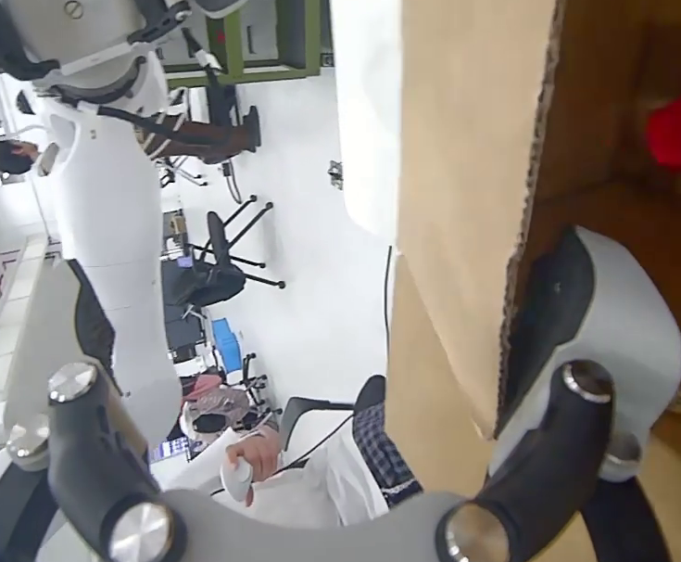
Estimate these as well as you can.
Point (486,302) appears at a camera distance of 9.9 cm.
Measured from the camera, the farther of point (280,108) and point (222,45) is point (280,108).
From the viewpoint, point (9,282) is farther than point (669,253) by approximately 556.2 cm.
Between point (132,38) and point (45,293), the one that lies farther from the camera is point (132,38).
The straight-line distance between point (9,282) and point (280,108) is 535.5 cm.
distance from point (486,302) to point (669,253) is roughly 13.7 cm
